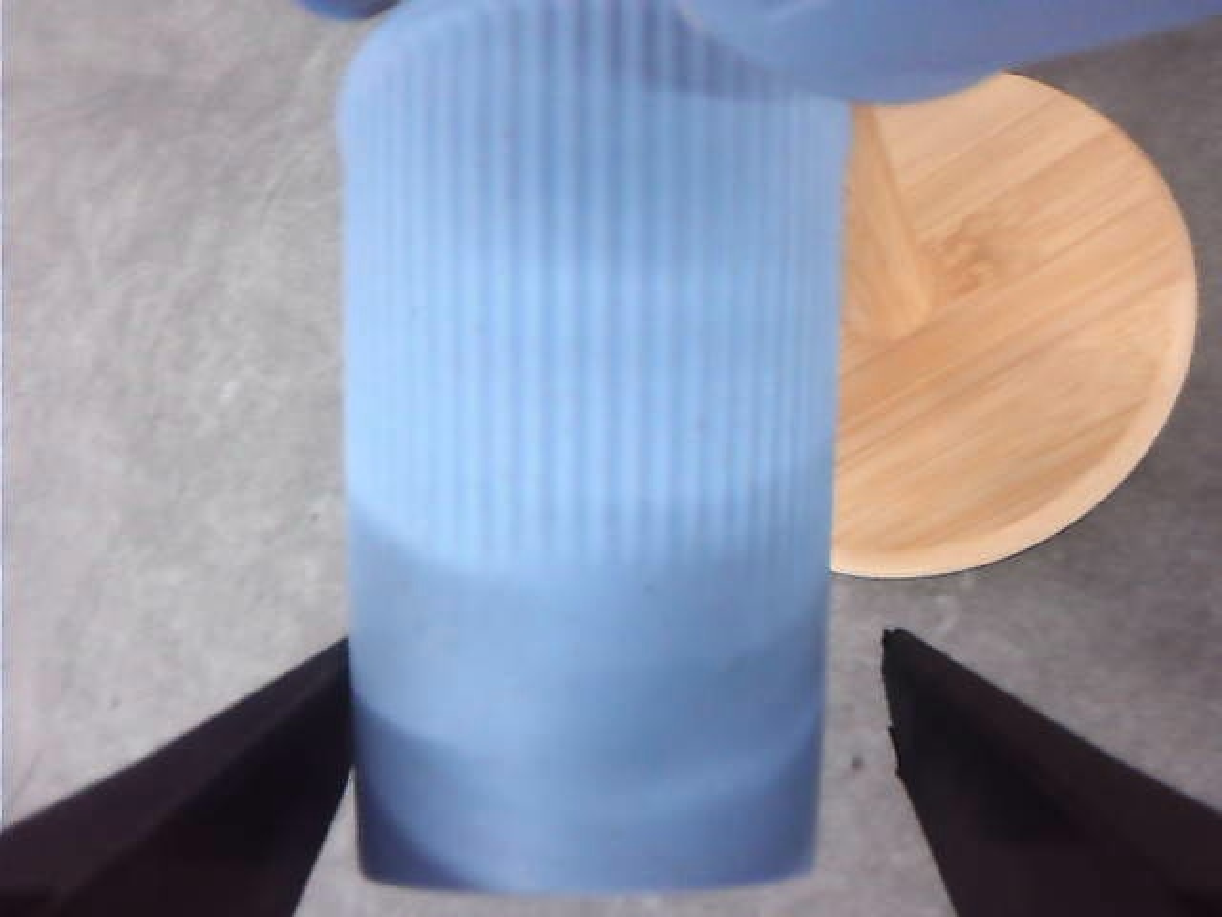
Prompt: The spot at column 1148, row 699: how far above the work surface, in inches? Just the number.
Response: 0.0

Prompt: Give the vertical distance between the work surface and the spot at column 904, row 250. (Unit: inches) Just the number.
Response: 1.6

